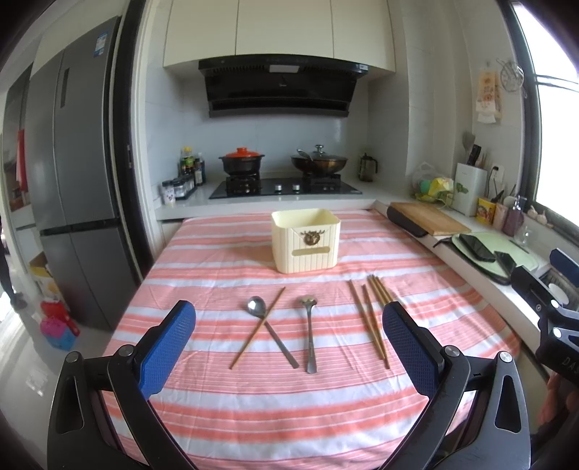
For the part of the fridge near [97, 253] to be deleted by the crop, which half of the frame should be trimmed off, right or left?
Answer:
left
If the left and right halves of the photo were swapped, would the part of the fridge near [97, 253] end up in the right half?
Answer:
yes
